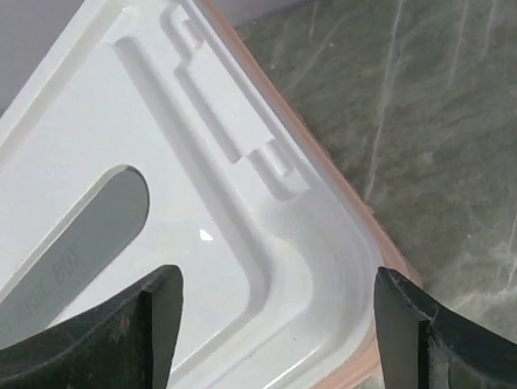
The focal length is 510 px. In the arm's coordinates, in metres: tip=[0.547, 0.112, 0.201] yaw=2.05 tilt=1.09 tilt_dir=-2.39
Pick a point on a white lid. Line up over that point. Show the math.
White lid: at (140, 108)
Where the gripper would land: (320, 283)
Gap right in the image ~ -0.087 m
Gap up in the image ~ 0.078 m
Image right, in the arm's axes = (cos(yaw), sin(yaw)) = (cos(2.05), sin(2.05)) = (-0.461, 0.887)
Image up, in the arm's axes = (-sin(yaw), cos(yaw)) = (-0.887, -0.461)
Move = gap right * image right + gap up * image up = -0.087 * (-0.461, 0.887) + 0.078 * (-0.887, -0.461) = (-0.029, -0.113) m
Target = tip + move = (0.547, 0.112) + (-0.029, -0.113) = (0.518, -0.001) m
Length of the move = sqrt((-0.029)**2 + (-0.113)**2) = 0.117 m
Lined up to begin with (within 0.02 m)? 0.117 >= 0.02, so no
